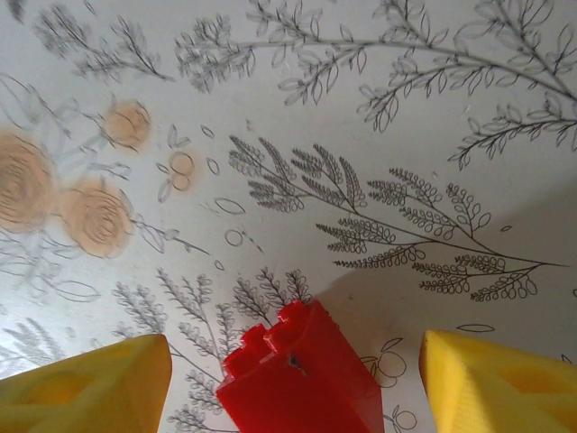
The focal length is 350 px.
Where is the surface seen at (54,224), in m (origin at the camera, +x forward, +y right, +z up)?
(0.139, -0.094, -0.003)

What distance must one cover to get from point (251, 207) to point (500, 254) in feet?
0.267

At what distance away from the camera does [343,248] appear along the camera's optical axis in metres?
0.117

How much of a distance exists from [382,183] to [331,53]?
0.044m

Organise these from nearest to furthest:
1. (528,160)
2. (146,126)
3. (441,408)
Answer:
(441,408) < (528,160) < (146,126)

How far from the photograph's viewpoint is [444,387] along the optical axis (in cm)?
8.1

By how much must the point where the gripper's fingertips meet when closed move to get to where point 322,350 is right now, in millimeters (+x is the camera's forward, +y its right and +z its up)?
(4, 7, -1)

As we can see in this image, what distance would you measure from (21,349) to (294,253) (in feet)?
0.418

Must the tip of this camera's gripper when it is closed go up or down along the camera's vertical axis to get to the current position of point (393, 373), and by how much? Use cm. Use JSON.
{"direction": "down", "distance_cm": 1.8}

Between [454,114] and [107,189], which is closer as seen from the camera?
[454,114]

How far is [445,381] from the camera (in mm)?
80

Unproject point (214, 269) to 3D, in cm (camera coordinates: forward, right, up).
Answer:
(12.7, -2.8, -1.9)

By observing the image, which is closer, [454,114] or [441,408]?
[441,408]

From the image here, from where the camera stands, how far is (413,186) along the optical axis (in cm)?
11.1

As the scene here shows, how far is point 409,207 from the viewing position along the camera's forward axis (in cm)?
11.2

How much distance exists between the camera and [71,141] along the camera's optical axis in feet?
0.437

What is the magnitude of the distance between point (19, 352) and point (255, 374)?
0.121m

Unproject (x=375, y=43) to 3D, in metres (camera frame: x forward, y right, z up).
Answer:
(0.109, 0.026, 0.054)

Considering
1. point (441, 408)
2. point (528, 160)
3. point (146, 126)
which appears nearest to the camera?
point (441, 408)

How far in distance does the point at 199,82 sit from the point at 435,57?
77 mm

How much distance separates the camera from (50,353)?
0.146m

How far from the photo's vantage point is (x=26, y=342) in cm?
14.8

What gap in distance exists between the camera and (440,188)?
110 millimetres

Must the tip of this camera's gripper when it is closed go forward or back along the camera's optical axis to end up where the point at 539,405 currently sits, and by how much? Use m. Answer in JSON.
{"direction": "back", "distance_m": 0.036}

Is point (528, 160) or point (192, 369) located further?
point (192, 369)

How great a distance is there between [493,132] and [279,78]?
6.9cm

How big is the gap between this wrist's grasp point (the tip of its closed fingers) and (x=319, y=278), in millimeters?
32
